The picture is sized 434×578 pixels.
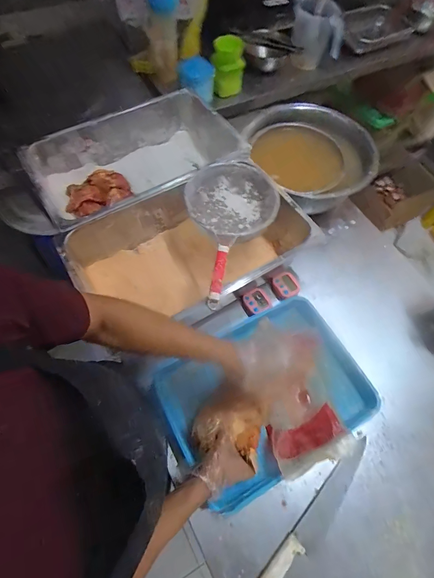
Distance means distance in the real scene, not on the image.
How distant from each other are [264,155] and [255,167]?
0.18 m

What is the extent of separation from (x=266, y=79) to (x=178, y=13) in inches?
15.68

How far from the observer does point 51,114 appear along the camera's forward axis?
1.28 metres

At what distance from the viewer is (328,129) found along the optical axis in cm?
93.8

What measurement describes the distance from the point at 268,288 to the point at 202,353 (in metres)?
0.33

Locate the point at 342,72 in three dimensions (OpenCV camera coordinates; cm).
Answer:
(49.2, -84.4, 123.0)

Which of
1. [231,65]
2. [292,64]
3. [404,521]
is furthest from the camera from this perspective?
[292,64]

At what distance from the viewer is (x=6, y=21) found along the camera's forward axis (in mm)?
1387

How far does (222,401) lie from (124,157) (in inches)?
31.81

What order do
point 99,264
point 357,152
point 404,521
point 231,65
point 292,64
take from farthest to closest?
point 292,64, point 231,65, point 357,152, point 99,264, point 404,521

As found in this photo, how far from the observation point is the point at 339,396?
2.313 ft

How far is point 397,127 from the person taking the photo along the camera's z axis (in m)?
2.01

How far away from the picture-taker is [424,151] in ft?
7.01

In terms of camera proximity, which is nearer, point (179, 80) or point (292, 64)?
point (179, 80)

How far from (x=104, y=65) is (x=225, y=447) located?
135.7 centimetres

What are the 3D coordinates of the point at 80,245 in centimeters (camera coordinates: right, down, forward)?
(-32.6, -10.3, 74.7)

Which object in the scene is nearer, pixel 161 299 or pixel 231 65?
pixel 161 299

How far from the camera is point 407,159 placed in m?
2.18

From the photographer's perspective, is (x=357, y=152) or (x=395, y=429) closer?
(x=395, y=429)

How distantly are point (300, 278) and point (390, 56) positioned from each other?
1.29 meters

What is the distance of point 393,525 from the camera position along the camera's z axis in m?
0.62

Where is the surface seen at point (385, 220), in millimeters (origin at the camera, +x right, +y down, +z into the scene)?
(1024, -413, 1918)

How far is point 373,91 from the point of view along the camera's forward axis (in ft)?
5.24
